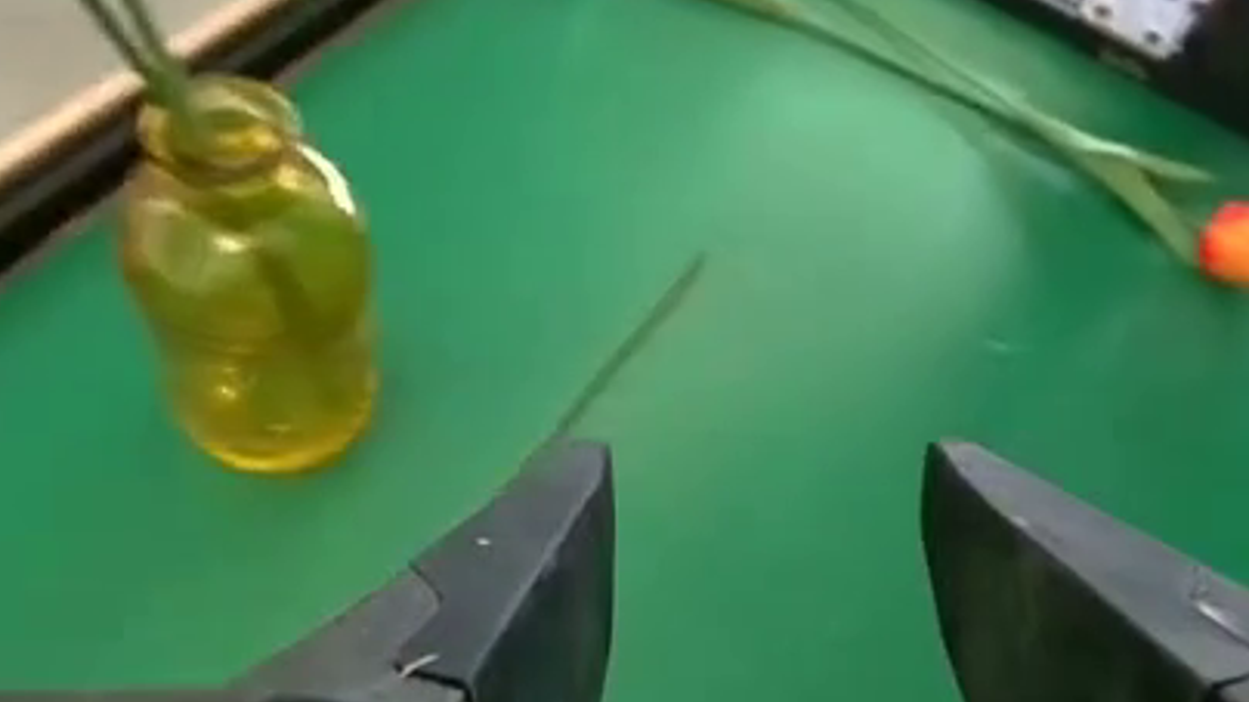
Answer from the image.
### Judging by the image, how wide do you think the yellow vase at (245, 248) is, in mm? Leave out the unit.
59

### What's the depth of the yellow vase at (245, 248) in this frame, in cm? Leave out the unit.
25.0

